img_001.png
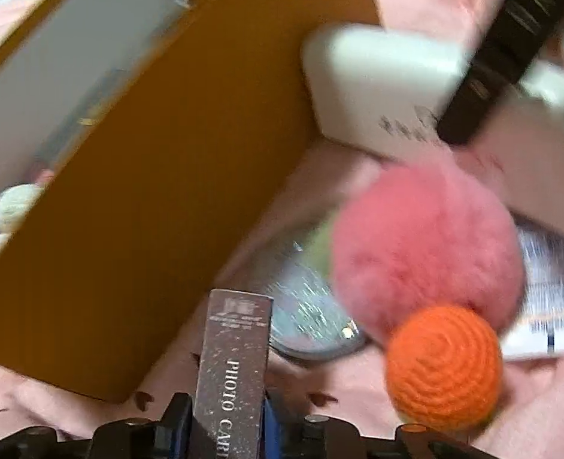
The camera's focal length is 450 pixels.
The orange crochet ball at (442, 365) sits 12.6 cm from the camera.
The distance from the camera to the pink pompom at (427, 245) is 15.7 cm.
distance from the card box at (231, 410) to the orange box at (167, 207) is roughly 10.1 cm
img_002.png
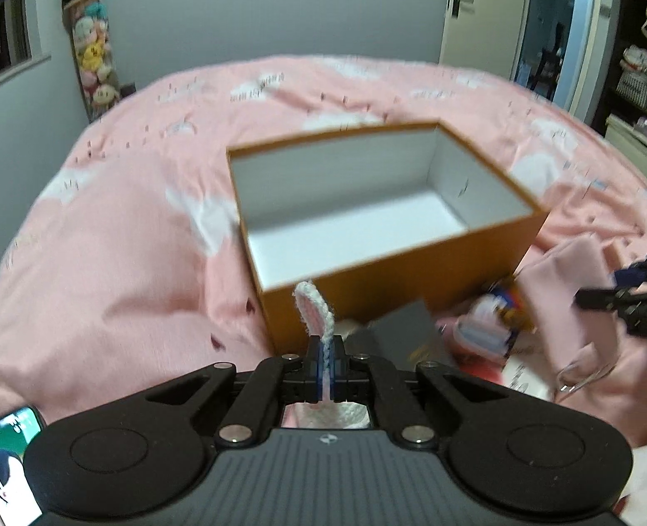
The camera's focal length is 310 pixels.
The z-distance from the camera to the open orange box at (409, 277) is 25.0 cm.
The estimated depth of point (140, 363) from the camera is 15.7 cm.
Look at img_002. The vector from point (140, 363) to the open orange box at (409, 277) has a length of 21.0 cm.
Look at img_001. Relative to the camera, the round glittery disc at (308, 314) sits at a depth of 21.0 cm.
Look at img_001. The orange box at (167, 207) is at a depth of 19.6 cm.
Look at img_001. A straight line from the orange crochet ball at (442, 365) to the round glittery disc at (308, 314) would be 9.1 cm long.
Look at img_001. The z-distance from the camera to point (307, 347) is 20.1 cm.
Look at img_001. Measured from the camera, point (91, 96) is 35.7 cm away.
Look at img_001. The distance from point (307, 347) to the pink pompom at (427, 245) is 7.7 cm.
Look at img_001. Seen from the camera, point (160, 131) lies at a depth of 17.8 cm.
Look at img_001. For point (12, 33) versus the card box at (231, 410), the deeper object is point (12, 33).
